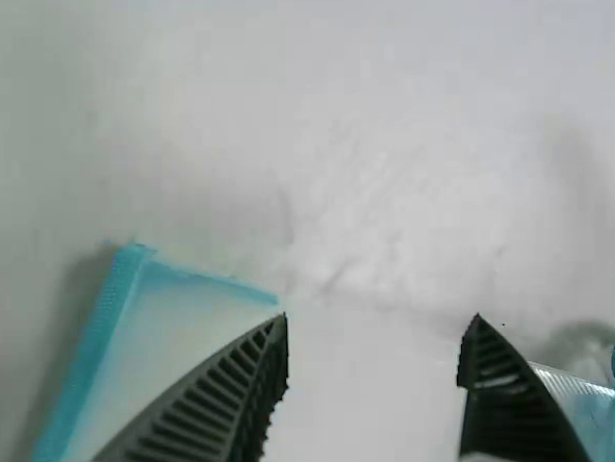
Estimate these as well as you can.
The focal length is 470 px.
Depth to the spot at <82, 335>, please.
Answer:
About 17.3 cm from the camera.
How far does the camera sit from the pouch near <177, 333>?
Answer:
Close to 18.1 cm.
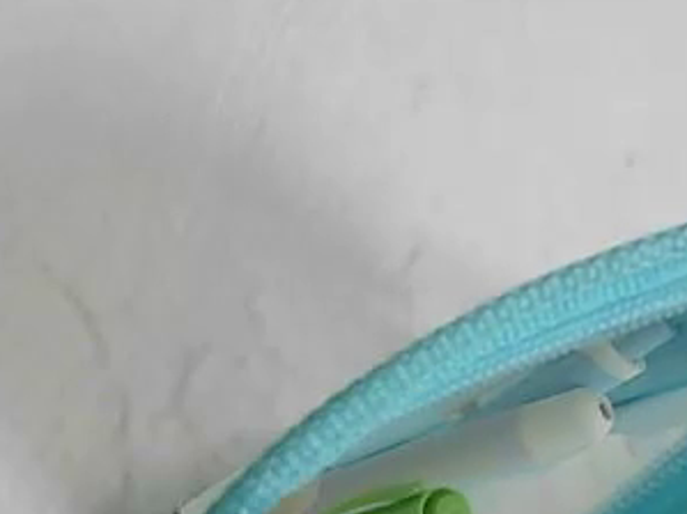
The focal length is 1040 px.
Depth to the spot at <435, 304>, please.
Answer:
About 33.9 cm from the camera.
How far does the camera sit from the spot at <536, 106>?
Answer:
Close to 36.9 cm.
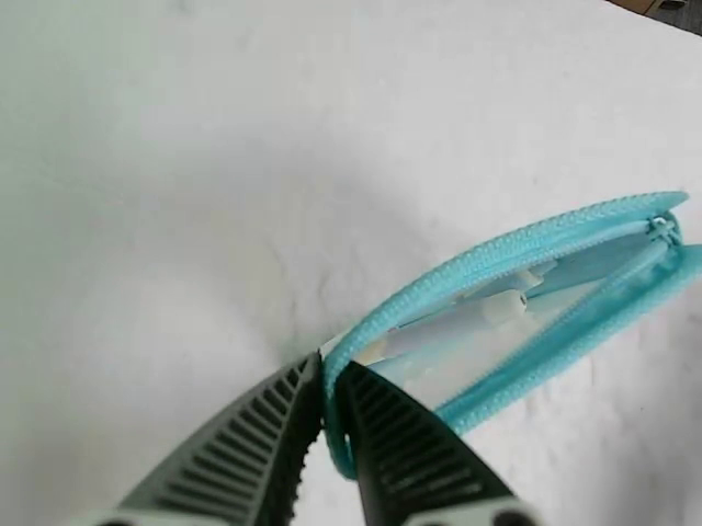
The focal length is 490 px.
Depth to the spot at <338, 147>, please.
Answer:
About 34.9 cm from the camera.
How far does the camera sit from the spot at <142, 130>?
Answer:
Close to 34.1 cm.
